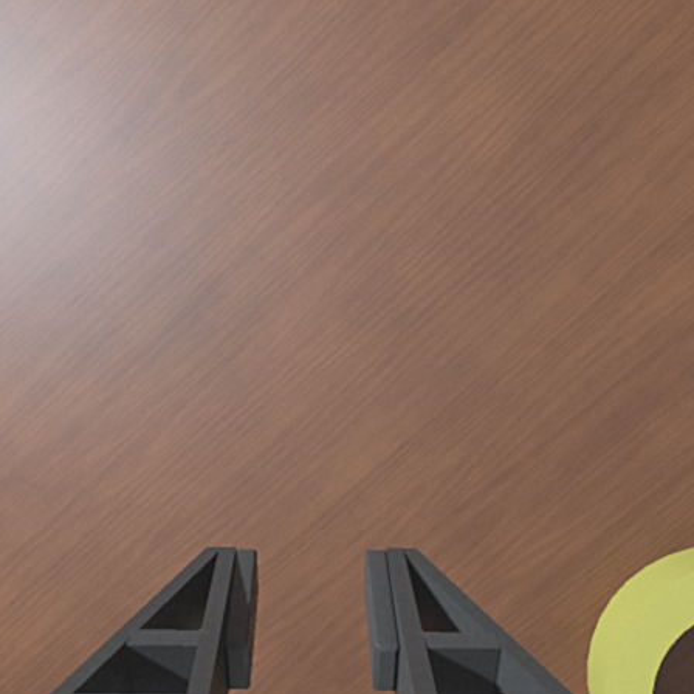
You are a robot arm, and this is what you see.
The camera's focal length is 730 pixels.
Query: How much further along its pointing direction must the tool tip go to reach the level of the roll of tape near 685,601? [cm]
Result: Approximately 14.3 centimeters.
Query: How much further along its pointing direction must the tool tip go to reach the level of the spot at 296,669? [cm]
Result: Approximately 16.0 centimeters.
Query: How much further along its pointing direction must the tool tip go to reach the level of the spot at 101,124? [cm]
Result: Approximately 27.7 centimeters.
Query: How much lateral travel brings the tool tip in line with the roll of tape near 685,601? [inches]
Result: Best guess: 5.6 inches to the right.
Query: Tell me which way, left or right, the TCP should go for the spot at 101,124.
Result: Going by the photo, left.
